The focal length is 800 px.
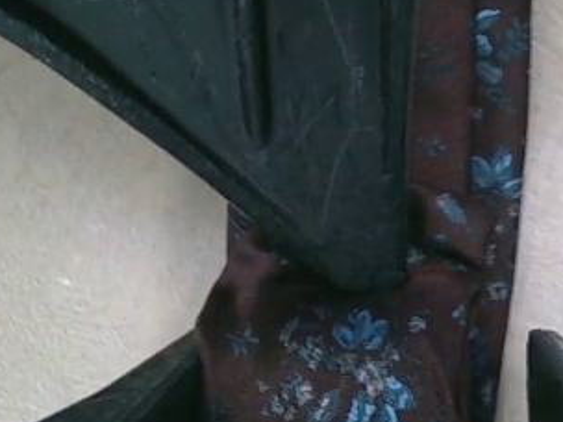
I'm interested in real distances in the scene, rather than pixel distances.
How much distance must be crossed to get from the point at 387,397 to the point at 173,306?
6.4 centimetres

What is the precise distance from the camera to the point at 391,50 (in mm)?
114

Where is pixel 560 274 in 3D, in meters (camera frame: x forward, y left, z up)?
(0.165, -0.060, -0.014)

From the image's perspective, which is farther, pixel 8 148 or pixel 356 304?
pixel 8 148

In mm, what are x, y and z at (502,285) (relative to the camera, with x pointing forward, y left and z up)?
(160, -46, -15)

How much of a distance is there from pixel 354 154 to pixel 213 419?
47mm

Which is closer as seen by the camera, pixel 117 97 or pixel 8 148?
pixel 117 97

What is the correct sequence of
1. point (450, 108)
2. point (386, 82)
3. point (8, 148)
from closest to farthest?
point (386, 82) → point (450, 108) → point (8, 148)

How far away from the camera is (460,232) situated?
0.478ft

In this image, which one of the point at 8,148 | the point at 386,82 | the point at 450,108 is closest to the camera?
the point at 386,82

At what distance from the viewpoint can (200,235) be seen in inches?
6.89

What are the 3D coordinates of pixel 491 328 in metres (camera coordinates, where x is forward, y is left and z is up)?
(0.155, -0.042, -0.023)

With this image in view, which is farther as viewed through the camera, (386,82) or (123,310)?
(123,310)

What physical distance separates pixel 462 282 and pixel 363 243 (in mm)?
20

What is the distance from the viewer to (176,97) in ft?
0.406

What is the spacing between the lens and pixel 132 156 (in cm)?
18.0

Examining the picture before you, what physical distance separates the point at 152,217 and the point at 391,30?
0.269 feet

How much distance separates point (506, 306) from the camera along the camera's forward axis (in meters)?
0.161

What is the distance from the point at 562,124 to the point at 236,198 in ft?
0.265

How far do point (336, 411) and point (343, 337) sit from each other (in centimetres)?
1.2

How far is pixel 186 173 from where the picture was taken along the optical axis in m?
0.177

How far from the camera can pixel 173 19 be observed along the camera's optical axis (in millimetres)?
118

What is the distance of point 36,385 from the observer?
0.174m
